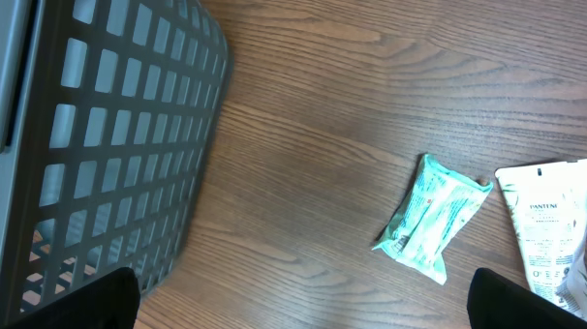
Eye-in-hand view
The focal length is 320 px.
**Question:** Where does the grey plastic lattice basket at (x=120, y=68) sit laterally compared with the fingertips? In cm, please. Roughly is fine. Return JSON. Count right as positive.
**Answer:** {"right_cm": -11}

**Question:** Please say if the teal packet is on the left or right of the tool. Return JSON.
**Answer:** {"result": "right"}

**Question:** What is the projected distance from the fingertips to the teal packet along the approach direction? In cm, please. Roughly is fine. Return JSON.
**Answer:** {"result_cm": 22}

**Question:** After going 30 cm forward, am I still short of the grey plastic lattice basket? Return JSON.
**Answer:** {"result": false}

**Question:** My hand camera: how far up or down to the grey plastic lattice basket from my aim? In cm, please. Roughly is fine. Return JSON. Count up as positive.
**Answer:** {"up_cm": 5}

